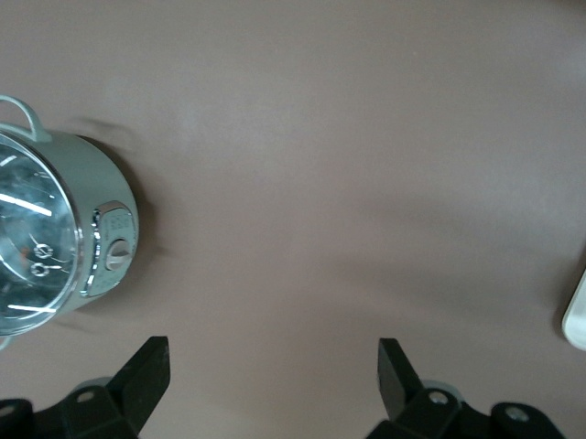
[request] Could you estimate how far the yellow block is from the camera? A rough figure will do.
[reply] I can't spot any yellow block.
